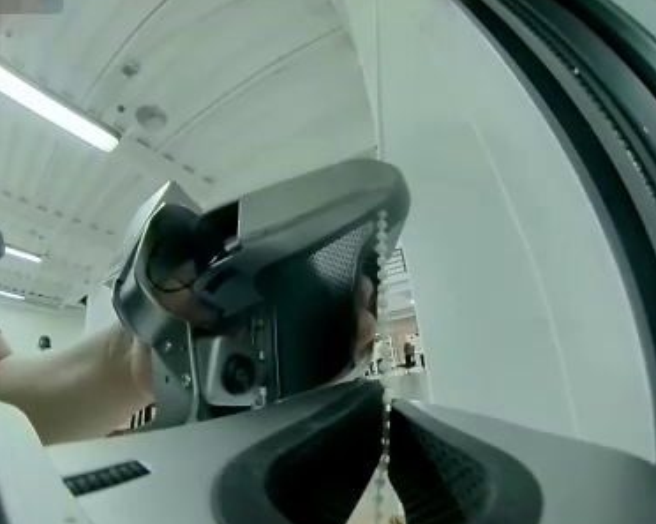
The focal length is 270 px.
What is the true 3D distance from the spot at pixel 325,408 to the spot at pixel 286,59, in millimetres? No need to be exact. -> 1765 millimetres
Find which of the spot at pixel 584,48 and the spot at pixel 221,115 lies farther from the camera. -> The spot at pixel 221,115
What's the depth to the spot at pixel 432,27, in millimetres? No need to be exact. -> 397 millimetres
